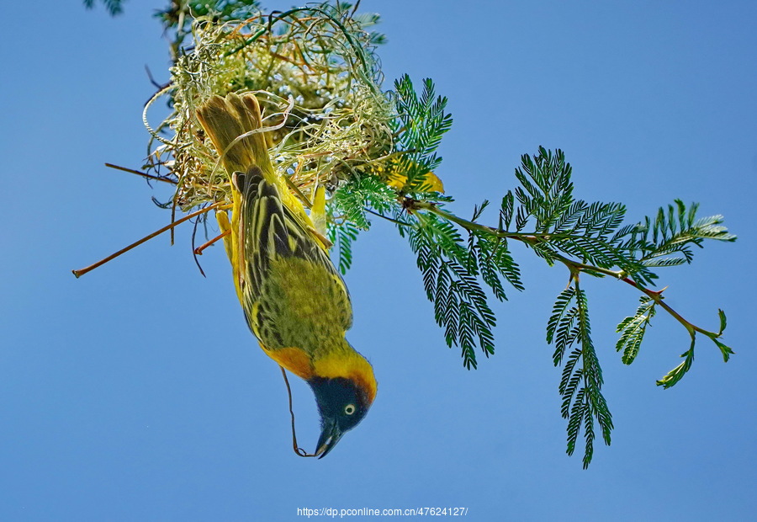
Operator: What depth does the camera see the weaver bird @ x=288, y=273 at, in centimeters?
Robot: 40 cm or so.
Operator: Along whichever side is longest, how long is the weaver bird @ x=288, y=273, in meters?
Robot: Estimated 0.13 m.
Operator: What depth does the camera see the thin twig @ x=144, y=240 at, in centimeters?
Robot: The depth is 39 cm.
